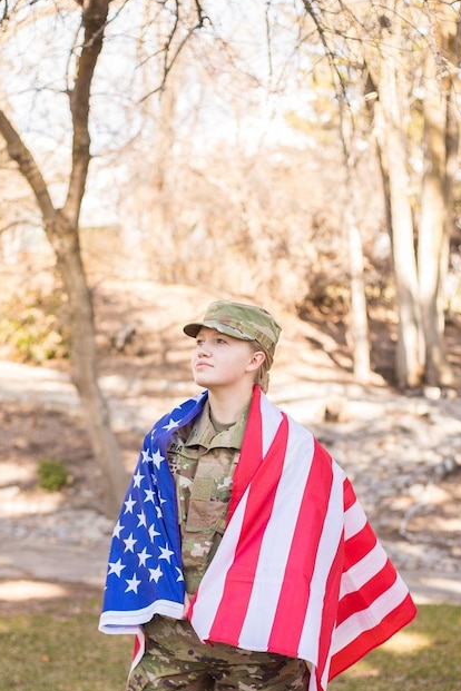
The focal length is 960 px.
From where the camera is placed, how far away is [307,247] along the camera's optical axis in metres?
21.9

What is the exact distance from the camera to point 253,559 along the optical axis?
2752 millimetres

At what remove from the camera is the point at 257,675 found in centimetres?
278

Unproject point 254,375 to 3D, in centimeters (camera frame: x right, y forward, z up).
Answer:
(8, 306, -10)

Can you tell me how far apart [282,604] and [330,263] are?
20084mm

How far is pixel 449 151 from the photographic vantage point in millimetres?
16451

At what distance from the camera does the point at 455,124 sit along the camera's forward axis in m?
15.6

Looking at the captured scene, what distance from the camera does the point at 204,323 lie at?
9.64 ft

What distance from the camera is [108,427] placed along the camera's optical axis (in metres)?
9.84

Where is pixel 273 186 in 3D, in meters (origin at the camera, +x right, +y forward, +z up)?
(0.97, 21.88, 3.60)

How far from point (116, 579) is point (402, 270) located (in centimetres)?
1342

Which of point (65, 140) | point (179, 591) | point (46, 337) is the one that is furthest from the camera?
point (46, 337)

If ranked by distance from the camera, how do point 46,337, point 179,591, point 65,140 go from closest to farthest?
point 179,591 → point 65,140 → point 46,337

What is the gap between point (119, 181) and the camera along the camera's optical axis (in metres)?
17.1

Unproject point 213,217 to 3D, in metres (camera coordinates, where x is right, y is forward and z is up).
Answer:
(-0.39, 21.66, 2.87)

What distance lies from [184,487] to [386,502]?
9.05 meters

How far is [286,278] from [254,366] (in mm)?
18897

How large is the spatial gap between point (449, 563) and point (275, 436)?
6848mm

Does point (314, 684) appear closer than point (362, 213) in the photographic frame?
Yes

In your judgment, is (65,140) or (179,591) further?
(65,140)

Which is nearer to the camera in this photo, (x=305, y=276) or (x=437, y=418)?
(x=437, y=418)

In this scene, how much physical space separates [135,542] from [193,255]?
19636 millimetres

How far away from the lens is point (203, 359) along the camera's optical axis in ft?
9.61
